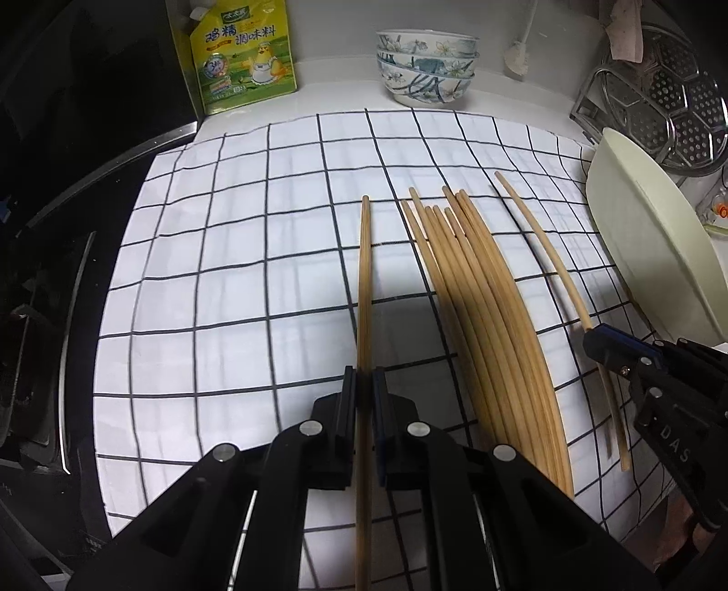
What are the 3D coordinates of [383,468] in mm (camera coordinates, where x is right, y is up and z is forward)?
(6, -44, 66)

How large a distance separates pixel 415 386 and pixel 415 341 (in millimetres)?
25

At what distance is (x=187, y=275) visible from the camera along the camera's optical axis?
158mm

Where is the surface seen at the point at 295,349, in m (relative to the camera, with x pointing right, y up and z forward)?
(-0.037, -0.024, 0.145)

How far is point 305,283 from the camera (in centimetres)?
16.2

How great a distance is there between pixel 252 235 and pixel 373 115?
16.9 centimetres

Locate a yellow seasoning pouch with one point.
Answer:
[241,54]

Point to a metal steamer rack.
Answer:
(674,91)

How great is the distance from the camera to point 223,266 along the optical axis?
0.16 meters

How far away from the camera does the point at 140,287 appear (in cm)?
14.8

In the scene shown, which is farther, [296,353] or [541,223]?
[541,223]

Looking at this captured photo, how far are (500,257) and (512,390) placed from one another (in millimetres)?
89

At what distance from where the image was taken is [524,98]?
0.34 m

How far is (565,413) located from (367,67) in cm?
45.2

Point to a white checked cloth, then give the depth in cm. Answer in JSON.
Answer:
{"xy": [237, 272], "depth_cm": 16.2}

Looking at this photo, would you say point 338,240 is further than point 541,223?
No

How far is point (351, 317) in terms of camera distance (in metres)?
0.15

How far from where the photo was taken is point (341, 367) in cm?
14.2

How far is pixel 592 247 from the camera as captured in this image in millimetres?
195

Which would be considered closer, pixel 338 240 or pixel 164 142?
pixel 338 240
